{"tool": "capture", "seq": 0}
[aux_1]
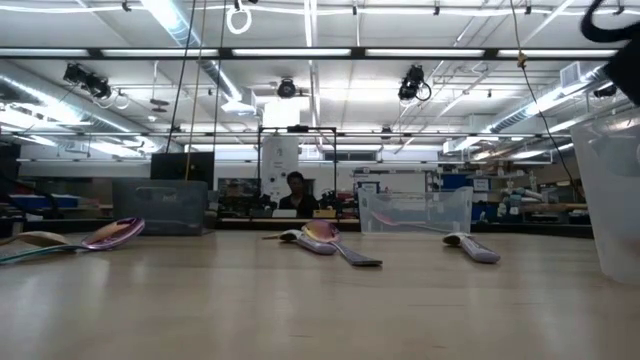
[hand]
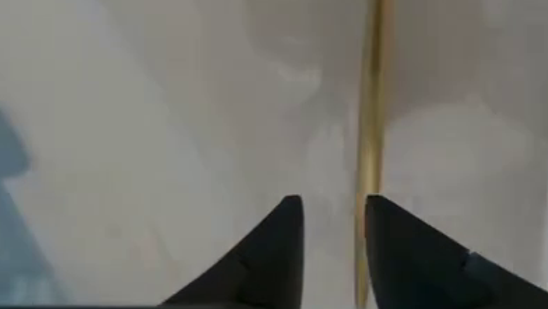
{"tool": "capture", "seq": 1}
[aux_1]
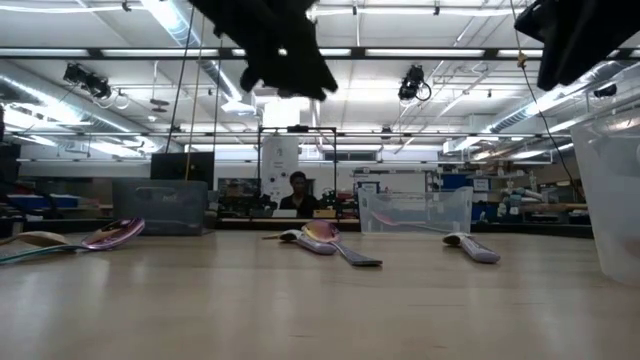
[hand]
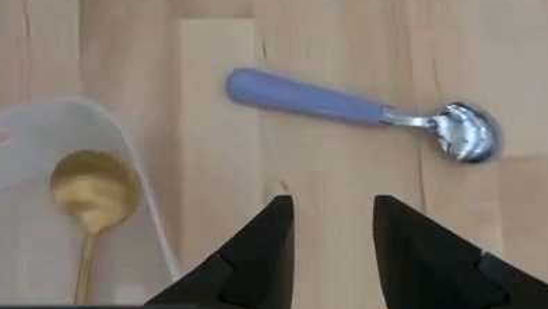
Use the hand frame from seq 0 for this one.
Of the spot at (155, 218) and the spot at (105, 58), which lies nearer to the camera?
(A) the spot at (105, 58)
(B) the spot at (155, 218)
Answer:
(A)
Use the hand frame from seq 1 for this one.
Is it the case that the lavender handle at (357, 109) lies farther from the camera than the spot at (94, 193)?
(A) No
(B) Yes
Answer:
(B)
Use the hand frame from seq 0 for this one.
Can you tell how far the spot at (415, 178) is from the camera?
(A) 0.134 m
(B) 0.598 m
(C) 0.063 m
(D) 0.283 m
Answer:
(A)
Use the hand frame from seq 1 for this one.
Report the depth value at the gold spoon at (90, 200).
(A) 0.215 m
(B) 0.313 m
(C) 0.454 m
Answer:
(A)
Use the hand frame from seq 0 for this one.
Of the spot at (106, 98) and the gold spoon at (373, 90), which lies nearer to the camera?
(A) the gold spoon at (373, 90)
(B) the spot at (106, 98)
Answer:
(A)
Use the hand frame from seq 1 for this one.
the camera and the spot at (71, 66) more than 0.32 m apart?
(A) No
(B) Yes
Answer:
(A)
